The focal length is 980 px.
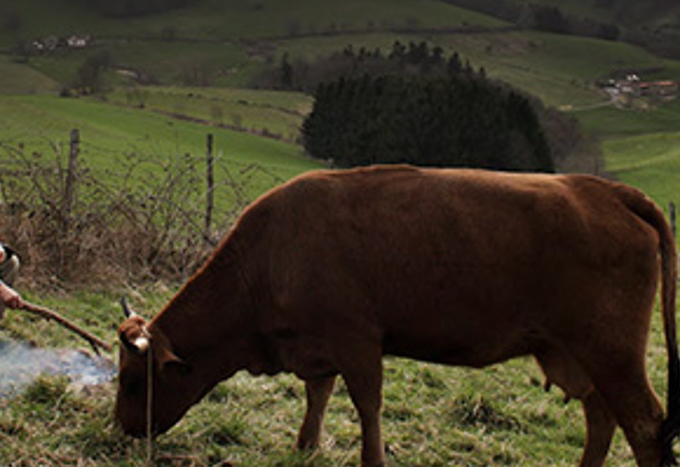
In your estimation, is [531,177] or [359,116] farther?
[359,116]

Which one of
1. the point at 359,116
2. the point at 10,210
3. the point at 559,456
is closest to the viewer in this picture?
the point at 559,456

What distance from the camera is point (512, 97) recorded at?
2890 inches

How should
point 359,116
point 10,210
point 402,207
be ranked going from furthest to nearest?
point 359,116
point 10,210
point 402,207

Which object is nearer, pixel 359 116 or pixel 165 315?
pixel 165 315

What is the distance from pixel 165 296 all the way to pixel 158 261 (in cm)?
128

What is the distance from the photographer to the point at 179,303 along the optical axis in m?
7.63

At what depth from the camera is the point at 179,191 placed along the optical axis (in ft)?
52.5

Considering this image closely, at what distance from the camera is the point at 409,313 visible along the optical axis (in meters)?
7.15

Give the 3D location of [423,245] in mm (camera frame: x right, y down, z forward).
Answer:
(574, 77, 7102)

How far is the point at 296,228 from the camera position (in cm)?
732

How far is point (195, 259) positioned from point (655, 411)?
9.02 m

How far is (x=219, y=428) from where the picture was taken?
7.98 m

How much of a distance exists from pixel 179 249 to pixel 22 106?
49689 millimetres

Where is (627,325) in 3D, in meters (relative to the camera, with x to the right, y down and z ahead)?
(1.92, 0.61, 7.01)

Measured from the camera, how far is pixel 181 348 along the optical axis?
24.7 ft

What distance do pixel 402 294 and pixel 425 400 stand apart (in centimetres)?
306

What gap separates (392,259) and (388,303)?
12.6 inches

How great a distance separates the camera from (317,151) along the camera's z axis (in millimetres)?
74751

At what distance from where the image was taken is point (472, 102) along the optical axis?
7082cm

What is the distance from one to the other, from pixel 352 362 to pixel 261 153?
6050 cm

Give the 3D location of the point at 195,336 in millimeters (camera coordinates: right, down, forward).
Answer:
(-1111, 790, 7525)

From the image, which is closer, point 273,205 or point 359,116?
point 273,205
